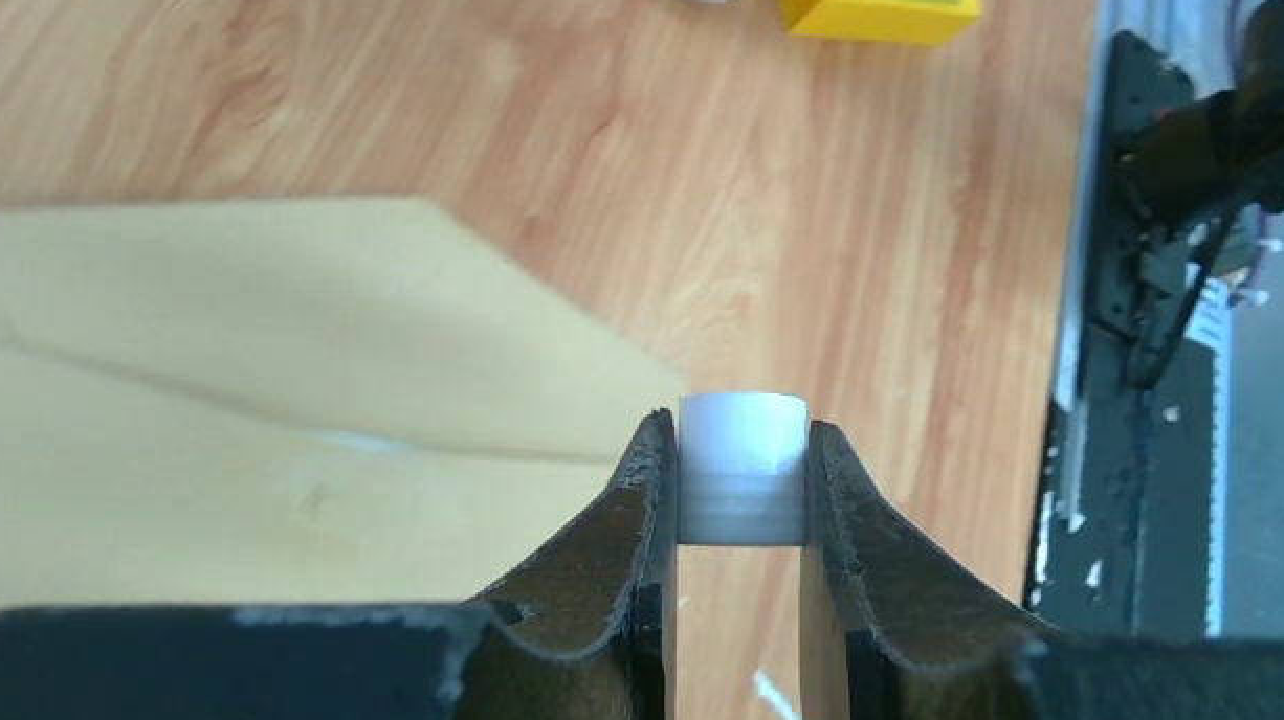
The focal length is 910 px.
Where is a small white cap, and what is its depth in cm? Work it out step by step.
Pixel: (744, 430)
Opposite edges: (743, 394), (743, 545)
Span in the image = 545 - 394 = 151 px
True span ~ 2.0 cm
Distance from the camera = focal length * true span / span in the image = 910 * 2.0 / 151 = 12.1 cm
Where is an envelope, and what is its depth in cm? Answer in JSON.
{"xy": [262, 400], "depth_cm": 27.4}
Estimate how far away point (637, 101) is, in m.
0.370
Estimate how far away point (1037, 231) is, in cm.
47.2
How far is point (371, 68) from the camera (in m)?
0.318
